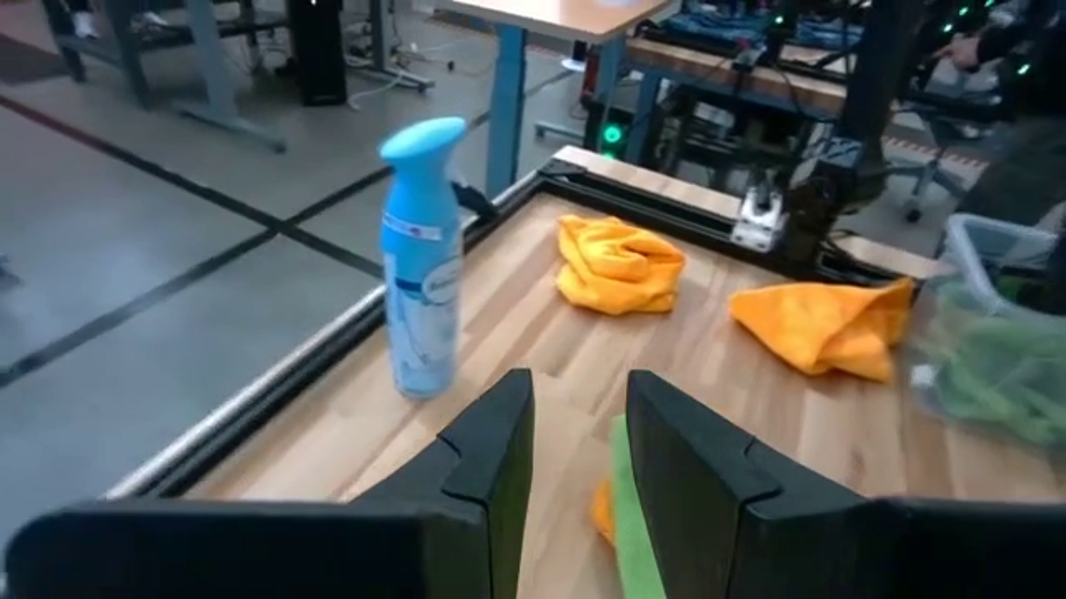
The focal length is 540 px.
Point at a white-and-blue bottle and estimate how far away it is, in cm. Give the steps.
Pixel: (420, 222)
Endpoints: (383, 256), (460, 259)
Size in the image = sqrt((460 - 383)^2 + (259 - 256)^2) = 77 px
True size: about 5.6 cm
Distance from the camera = focal length * true size / size in the image = 540 * 5.6 / 77 = 39.3 cm
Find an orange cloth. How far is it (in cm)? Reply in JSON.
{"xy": [830, 326], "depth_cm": 57.1}
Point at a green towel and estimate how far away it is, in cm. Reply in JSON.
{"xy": [635, 551], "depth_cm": 35.7}
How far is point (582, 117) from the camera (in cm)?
338.8
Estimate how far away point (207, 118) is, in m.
2.79
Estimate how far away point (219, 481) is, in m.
0.40
